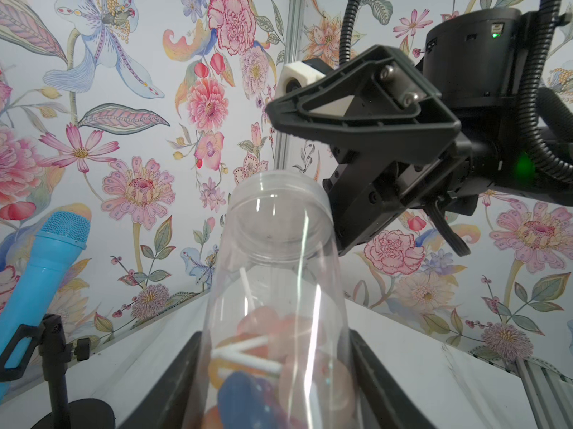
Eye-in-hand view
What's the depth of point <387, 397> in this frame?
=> about 2.8 inches
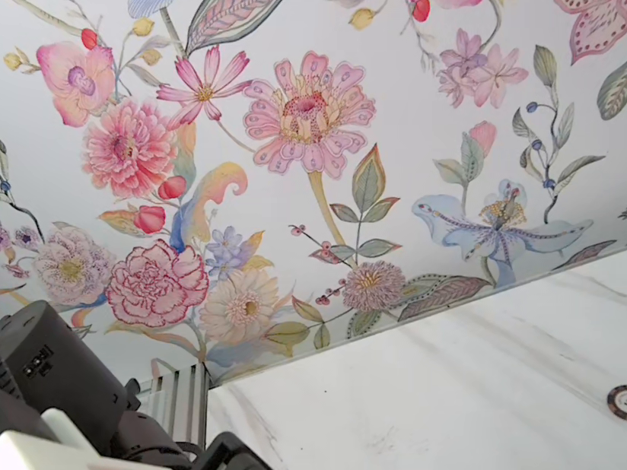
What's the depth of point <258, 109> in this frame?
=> about 24.4 inches
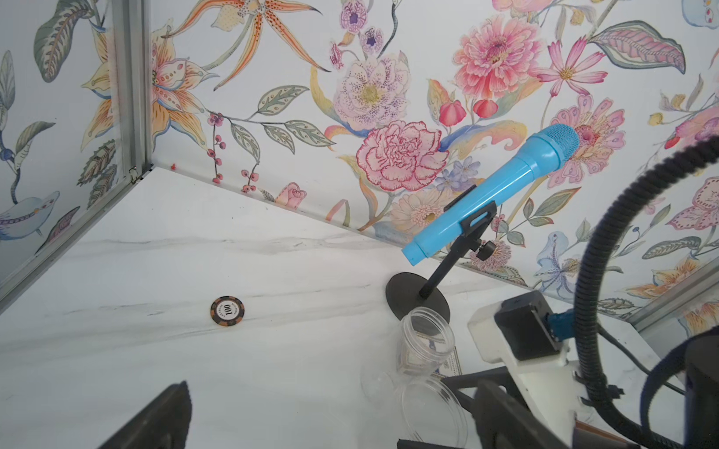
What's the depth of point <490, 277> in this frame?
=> about 28.4 inches
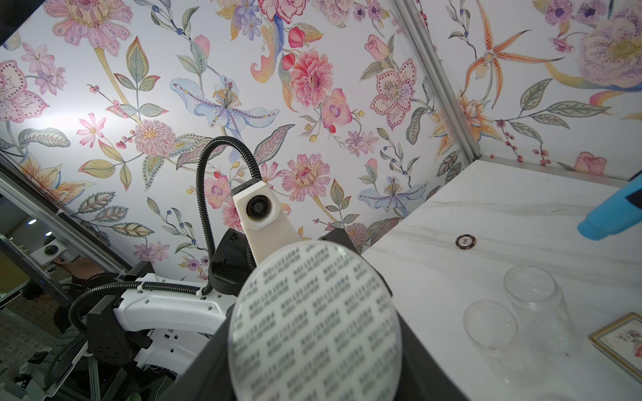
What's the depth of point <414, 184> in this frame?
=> about 29.8 inches
